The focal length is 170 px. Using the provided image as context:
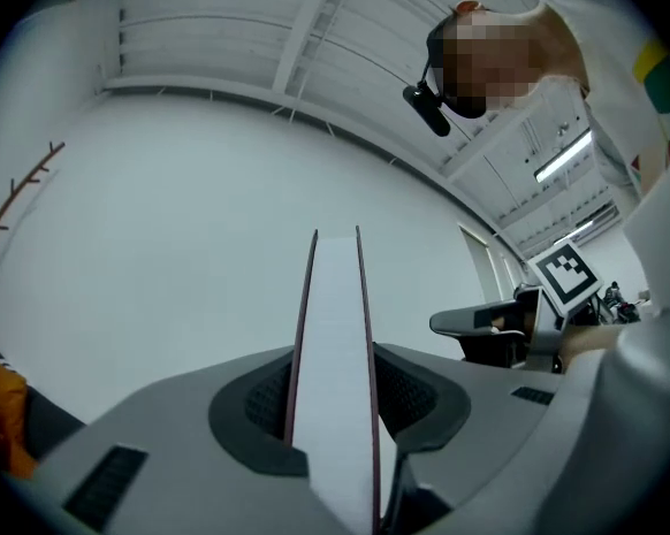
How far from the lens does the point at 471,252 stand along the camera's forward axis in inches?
84.16

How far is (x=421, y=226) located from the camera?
1.316 meters

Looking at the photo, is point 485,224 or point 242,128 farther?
point 485,224

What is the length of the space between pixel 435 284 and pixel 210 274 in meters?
1.261

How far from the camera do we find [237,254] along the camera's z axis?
61.4 centimetres

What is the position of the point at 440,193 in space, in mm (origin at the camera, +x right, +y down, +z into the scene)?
(1372, -952, 1935)

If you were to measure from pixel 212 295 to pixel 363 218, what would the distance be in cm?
86.8

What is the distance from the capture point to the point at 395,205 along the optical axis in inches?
49.44

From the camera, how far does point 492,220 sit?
7.374ft

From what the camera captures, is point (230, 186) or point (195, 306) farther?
point (230, 186)

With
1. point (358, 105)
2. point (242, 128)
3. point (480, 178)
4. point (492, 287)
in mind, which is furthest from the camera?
point (492, 287)

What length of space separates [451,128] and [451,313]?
2134 millimetres

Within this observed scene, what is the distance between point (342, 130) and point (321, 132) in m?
0.231

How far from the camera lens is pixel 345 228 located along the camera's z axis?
3.013 ft

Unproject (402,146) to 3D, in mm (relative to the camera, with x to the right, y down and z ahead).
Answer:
(718, -1287, 1539)

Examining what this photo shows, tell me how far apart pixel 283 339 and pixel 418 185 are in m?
1.934

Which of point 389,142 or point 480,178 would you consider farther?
point 480,178

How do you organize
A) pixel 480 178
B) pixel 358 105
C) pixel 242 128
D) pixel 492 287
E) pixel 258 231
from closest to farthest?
pixel 258 231 → pixel 242 128 → pixel 358 105 → pixel 480 178 → pixel 492 287

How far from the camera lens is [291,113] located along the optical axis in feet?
3.648

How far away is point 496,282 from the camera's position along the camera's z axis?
231.9cm

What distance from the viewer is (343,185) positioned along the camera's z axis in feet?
3.519

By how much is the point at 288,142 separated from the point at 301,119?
49.8 centimetres

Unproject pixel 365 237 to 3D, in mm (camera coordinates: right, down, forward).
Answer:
(172, -169, 958)
